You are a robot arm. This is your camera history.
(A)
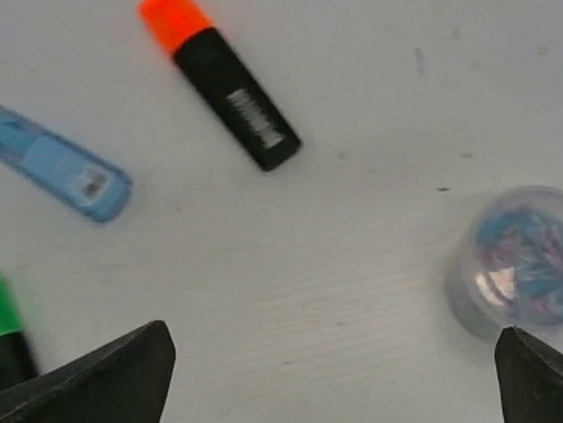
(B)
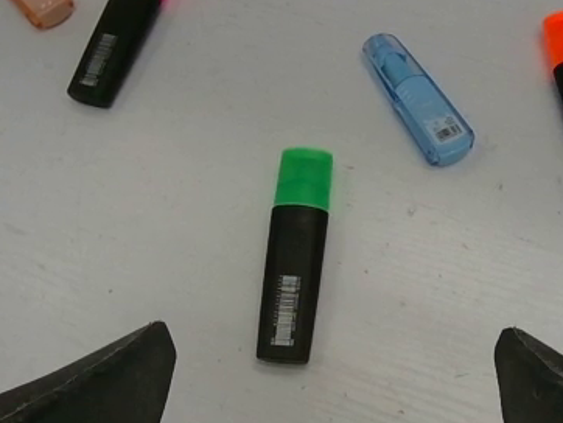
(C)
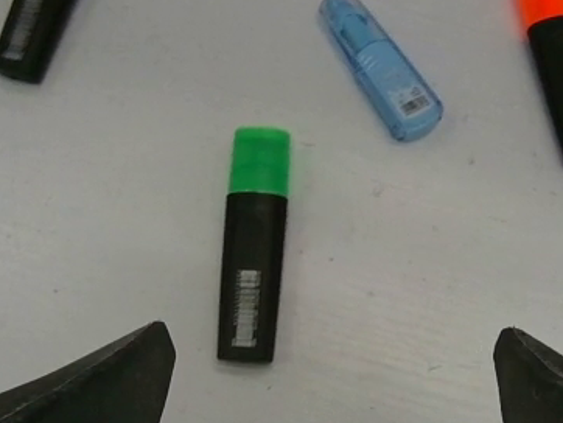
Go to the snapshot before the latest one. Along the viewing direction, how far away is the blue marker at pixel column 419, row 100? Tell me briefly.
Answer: Around 31.2 cm.
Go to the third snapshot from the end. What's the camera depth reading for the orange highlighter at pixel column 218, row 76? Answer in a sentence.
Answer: The depth is 30.3 cm.
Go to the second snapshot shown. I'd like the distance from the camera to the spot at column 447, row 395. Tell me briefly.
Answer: 25.8 cm, roughly.
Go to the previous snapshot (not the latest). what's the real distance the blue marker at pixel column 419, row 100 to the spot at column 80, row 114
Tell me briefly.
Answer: 18.2 cm or so.
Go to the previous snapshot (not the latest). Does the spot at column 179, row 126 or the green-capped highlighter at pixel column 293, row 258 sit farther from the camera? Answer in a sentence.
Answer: It's the spot at column 179, row 126.
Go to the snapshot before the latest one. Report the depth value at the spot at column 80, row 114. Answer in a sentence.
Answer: The spot at column 80, row 114 sits about 35.1 cm away.
